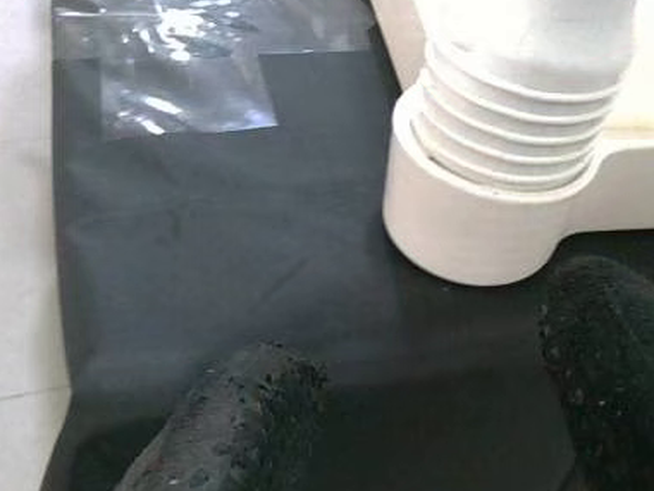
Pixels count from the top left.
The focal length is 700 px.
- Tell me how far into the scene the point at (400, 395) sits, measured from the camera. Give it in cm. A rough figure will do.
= 17
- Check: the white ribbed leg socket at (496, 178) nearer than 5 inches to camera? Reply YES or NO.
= NO
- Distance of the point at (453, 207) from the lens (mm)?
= 169
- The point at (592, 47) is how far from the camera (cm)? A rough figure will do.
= 15
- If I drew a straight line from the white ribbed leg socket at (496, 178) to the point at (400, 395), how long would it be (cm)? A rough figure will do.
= 6
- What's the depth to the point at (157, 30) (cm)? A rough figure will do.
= 24
